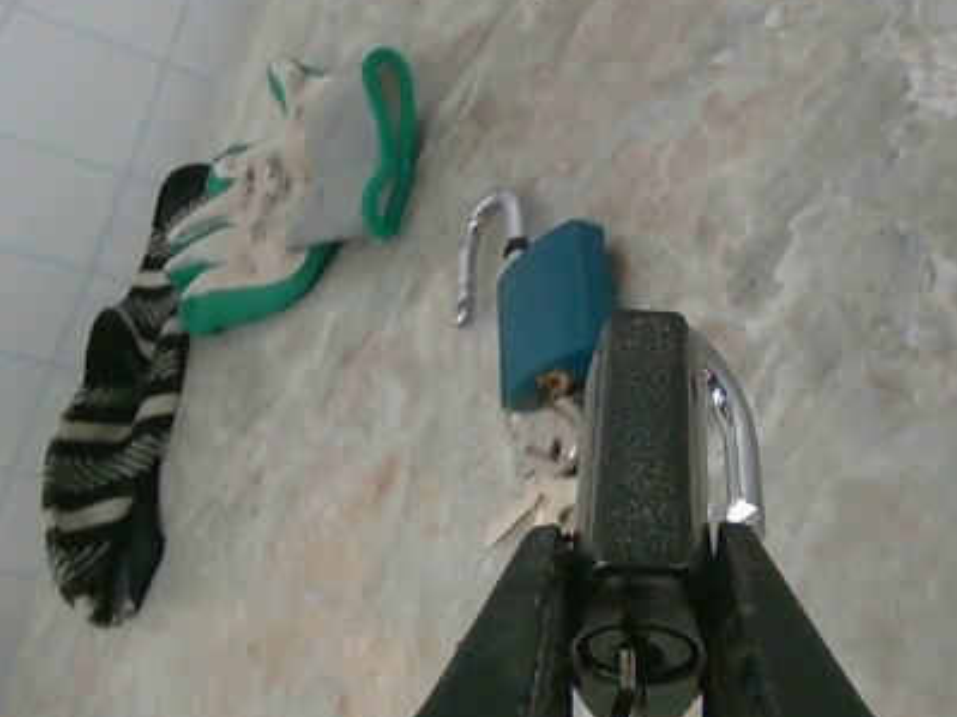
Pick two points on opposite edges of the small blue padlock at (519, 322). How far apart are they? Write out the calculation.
True size ~ 3.9 cm
Endpoints: (499, 376), (556, 226)
Size in the image = sqrt((556 - 499)**2 + (376 - 226)**2) = 160 px
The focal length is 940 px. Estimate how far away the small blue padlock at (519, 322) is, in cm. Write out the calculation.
Depth = focal length * true size / size in the image = 940 * 3.9 / 160 = 22.9 cm
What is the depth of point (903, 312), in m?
0.16
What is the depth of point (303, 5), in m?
0.52
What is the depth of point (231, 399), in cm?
40.7
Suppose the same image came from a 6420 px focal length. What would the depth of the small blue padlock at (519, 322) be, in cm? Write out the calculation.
Depth = focal length * true size / size in the image = 6420 * 3.9 / 160 = 156.5 cm
